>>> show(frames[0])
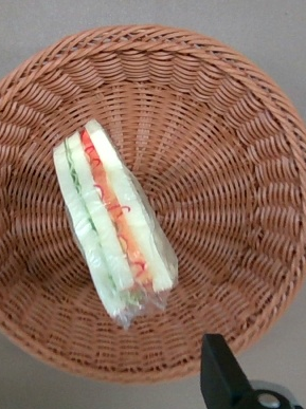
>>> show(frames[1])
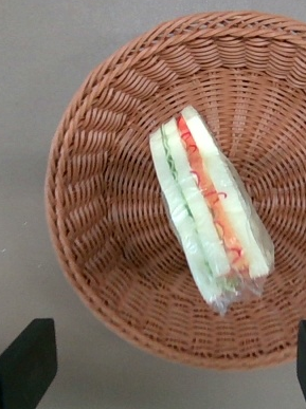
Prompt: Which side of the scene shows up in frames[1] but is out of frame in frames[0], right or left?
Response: Left.

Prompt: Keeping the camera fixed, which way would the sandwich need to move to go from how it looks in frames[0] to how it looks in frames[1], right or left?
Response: Right.

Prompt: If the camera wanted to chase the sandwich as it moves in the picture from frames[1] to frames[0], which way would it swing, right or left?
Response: Left.

